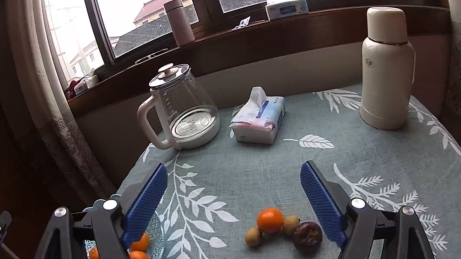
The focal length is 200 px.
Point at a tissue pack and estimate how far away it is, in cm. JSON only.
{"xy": [257, 121], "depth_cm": 41.8}
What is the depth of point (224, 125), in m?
0.535
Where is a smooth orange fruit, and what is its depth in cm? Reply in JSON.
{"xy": [270, 220], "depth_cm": 23.6}
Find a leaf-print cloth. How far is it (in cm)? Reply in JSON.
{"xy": [220, 182], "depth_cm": 35.5}
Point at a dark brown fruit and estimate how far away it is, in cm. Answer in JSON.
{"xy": [307, 239], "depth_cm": 19.9}
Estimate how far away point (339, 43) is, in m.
0.532
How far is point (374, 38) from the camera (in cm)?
28.6
